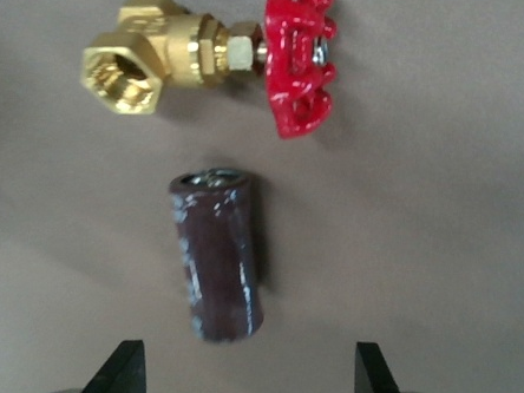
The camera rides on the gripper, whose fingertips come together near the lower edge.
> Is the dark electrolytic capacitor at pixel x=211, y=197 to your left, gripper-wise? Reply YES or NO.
YES
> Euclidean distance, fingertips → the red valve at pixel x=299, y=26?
11.8 cm
